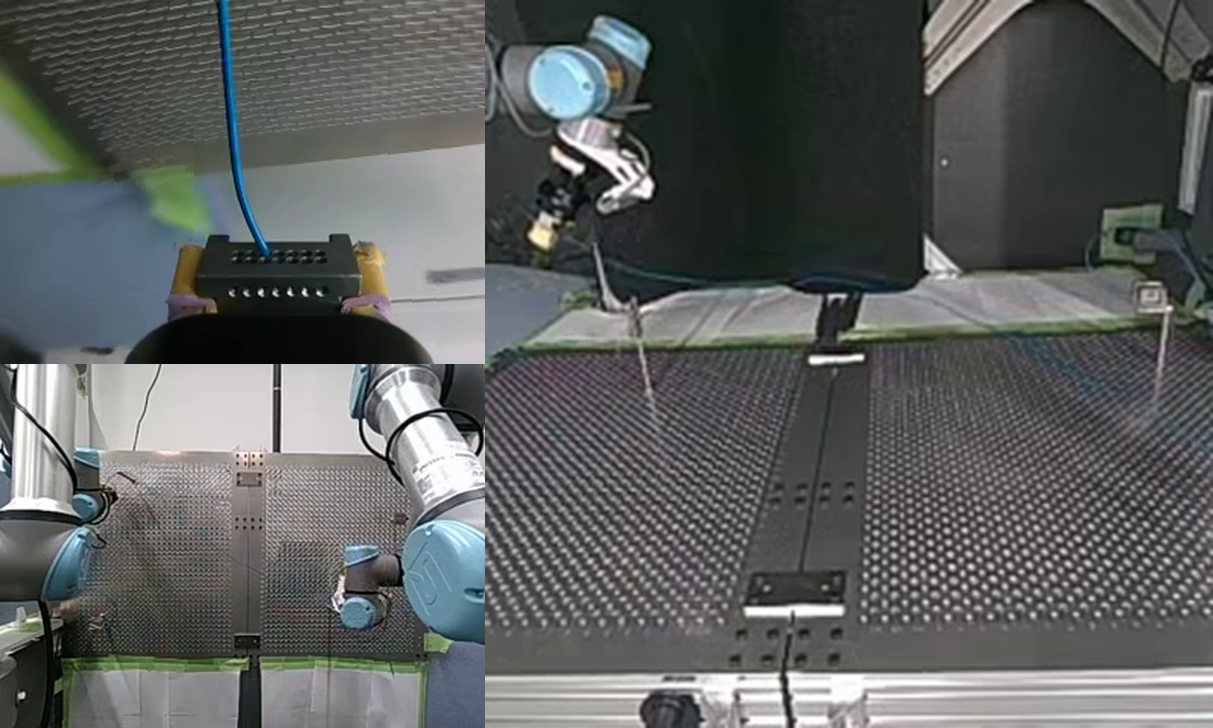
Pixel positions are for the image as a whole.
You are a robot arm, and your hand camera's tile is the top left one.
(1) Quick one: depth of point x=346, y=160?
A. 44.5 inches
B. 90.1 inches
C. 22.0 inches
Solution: C. 22.0 inches
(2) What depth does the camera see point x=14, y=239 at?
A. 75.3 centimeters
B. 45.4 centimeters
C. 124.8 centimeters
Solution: A. 75.3 centimeters
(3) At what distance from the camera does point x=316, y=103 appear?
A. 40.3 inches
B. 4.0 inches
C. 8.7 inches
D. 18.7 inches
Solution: D. 18.7 inches
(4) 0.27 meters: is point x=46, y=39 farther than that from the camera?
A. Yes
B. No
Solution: A. Yes
